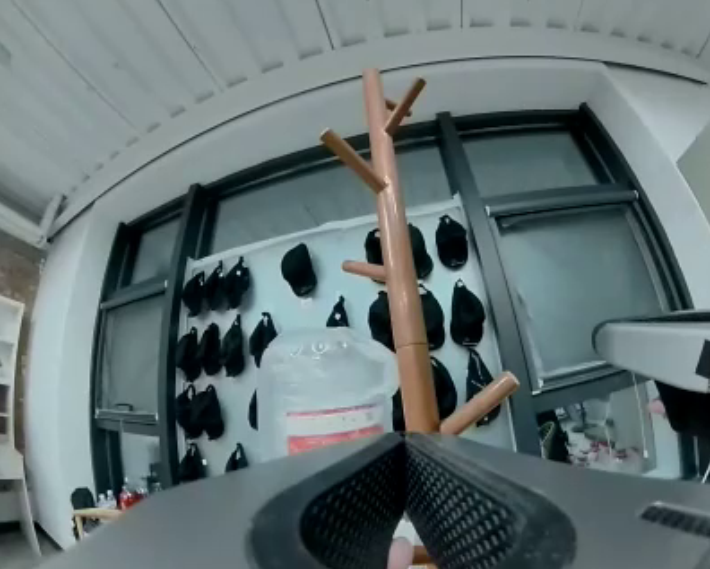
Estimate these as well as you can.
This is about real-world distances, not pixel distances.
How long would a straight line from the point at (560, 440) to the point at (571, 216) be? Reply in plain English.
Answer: Taking depth into account, the point at (560, 440) and the point at (571, 216) are 40 inches apart.
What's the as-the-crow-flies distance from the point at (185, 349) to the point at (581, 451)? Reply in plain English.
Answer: Going straight from the point at (185, 349) to the point at (581, 451) covers 76 inches.
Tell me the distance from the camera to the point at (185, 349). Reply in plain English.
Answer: The point at (185, 349) is at a depth of 52 inches.
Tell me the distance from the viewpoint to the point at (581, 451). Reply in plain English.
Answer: The depth of the point at (581, 451) is 30 inches.
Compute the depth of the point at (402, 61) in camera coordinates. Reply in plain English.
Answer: Looking through the camera, the point at (402, 61) is about 46 inches away.
